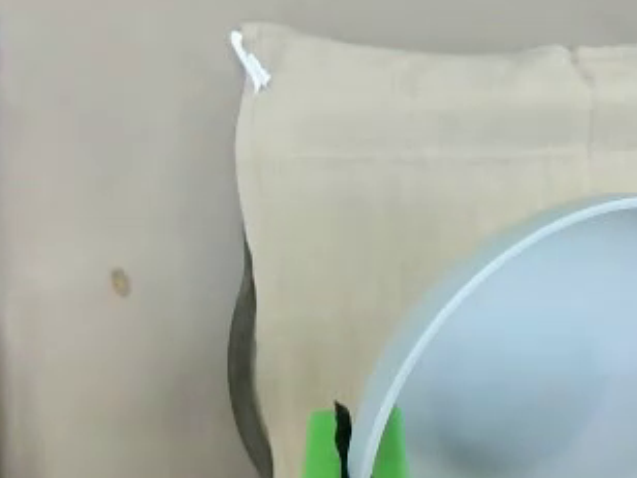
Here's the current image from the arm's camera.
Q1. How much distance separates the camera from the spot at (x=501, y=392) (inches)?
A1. around 7.2 in

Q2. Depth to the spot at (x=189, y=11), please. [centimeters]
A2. around 44.0 cm

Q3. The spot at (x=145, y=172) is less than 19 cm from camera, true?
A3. no

